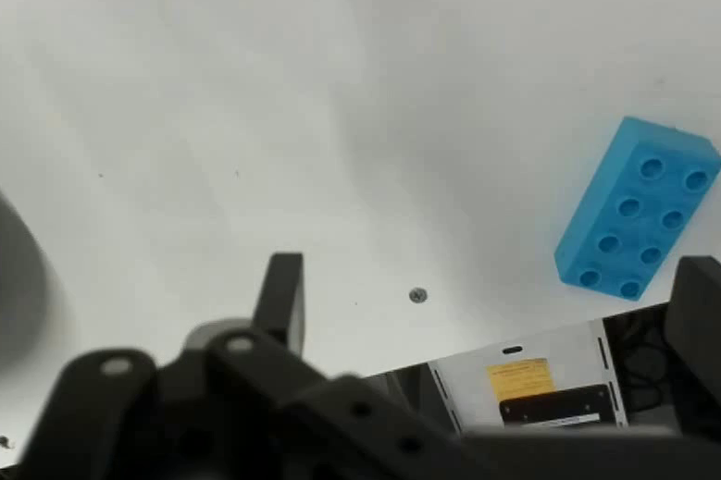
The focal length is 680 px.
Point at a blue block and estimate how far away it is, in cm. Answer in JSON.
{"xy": [659, 167], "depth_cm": 23.3}
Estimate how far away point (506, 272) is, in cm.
28.6
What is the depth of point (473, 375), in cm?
91.1
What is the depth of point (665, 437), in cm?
9.6
